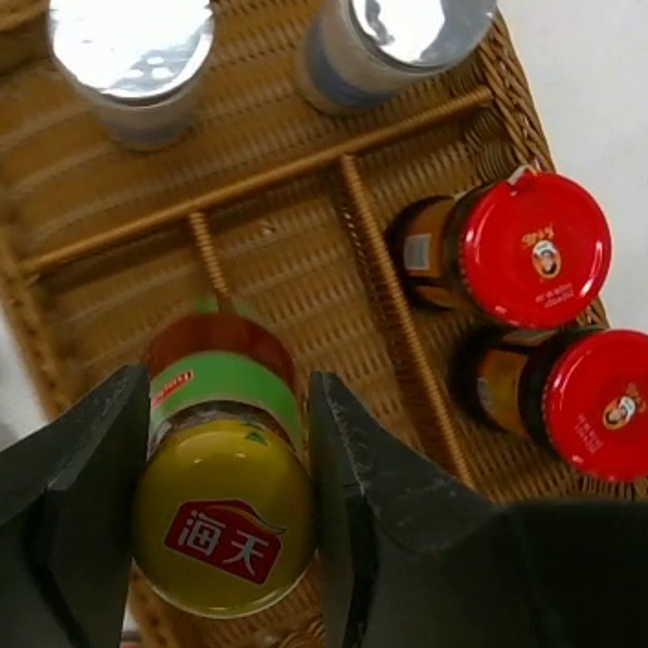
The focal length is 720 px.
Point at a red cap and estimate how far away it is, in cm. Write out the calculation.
Location: (621, 386)
Endpoints: (618, 331), (618, 480)
Apparent size = 480 − 331 = 149 px
True size ≈ 6.4 cm
Distance from the camera = focal length × true size ÷ apparent size = 720 × 6.4 ÷ 149 = 30.9 cm
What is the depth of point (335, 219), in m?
0.426
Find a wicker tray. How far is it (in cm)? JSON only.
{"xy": [270, 206], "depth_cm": 42.1}
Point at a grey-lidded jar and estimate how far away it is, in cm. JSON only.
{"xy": [408, 10], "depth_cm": 27.3}
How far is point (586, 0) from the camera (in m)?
0.446
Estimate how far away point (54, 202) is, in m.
0.405
